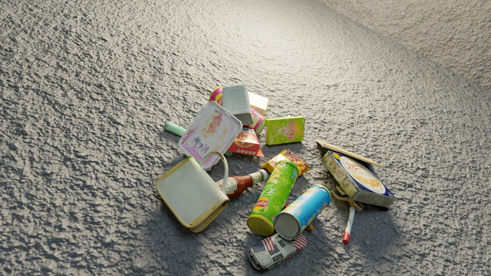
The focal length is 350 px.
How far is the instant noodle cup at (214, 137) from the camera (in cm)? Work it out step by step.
Opposite edges: (223, 108), (187, 156)
Real size ≈ 17.4 cm
Size in the image = √((223 - 187)² + (156 - 108)²) = 60 px
Depth = focal length · real size / size in the image = 350 · 17.4 / 60 = 101.5 cm
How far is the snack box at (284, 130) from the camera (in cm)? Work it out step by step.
Opposite edges: (264, 133), (304, 129)
Real size ≈ 13.6 cm
Size in the image = √((304 - 264)² + (133 - 129)²) = 40 px
Depth = focal length · real size / size in the image = 350 · 13.6 / 40 = 119.0 cm
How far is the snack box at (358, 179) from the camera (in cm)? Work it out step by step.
Opposite edges: (329, 151), (387, 207)
Real size ≈ 25.0 cm
Size in the image = √((387 - 329)² + (207 - 151)²) = 81 px
Depth = focal length · real size / size in the image = 350 · 25.0 / 81 = 108.0 cm
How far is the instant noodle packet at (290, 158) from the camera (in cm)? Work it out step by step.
Opposite edges: (263, 164), (309, 169)
Real size ≈ 14.4 cm
Size in the image = √((309 - 263)² + (169 - 164)²) = 46 px
Depth = focal length · real size / size in the image = 350 · 14.4 / 46 = 109.6 cm
